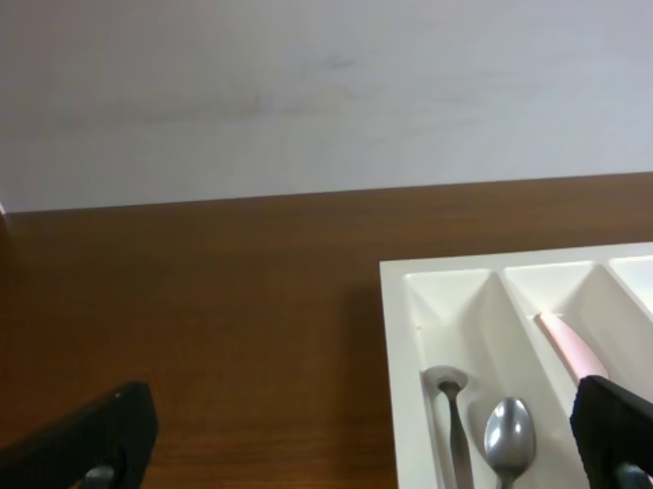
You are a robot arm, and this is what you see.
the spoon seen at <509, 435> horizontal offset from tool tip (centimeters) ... right 8.2
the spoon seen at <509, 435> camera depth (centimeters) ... 25.4
